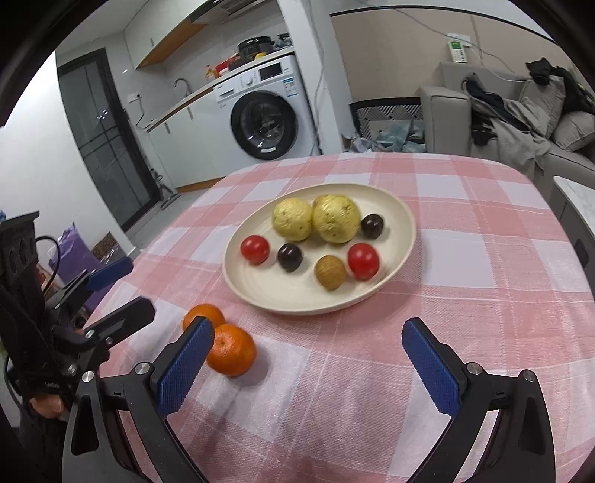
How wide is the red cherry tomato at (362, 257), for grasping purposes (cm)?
The red cherry tomato at (362, 257): about 2.5 cm.
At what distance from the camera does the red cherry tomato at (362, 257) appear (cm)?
It's roughly 17.7 cm from the lens.
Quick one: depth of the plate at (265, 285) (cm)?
Roughly 21.6 cm.
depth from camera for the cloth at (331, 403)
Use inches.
The camera is 5.0 in from the cloth at (331, 403).
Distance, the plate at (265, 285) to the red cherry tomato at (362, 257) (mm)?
~97 mm
